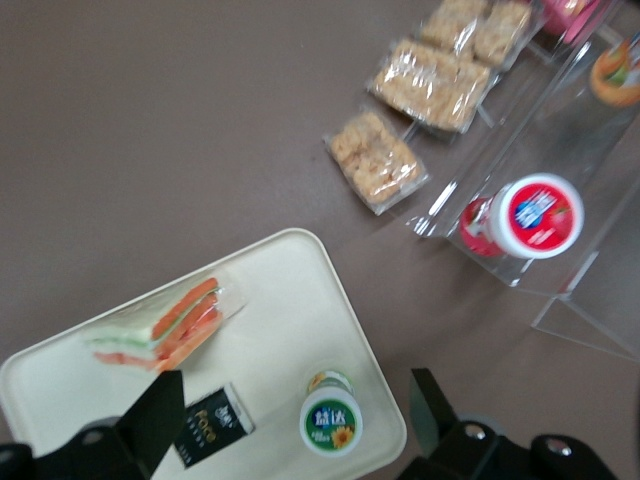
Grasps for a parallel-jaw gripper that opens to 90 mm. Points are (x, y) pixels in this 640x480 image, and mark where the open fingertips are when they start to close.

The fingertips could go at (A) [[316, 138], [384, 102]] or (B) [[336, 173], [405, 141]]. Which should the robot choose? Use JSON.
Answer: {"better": "B", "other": "slips"}

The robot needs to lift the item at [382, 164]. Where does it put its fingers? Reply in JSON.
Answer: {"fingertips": [[337, 183], [410, 140]]}

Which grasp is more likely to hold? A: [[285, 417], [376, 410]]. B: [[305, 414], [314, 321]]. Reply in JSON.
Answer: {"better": "A", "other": "finger_hits_object"}

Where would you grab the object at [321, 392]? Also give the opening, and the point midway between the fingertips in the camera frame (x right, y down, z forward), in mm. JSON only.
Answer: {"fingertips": [[290, 410], [370, 411]], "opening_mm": 75, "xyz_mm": [6, 159, 359]}

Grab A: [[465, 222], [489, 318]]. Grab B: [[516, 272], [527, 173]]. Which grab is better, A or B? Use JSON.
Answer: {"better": "B", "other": "slips"}

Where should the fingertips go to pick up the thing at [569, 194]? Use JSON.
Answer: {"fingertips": [[505, 171], [530, 272]]}

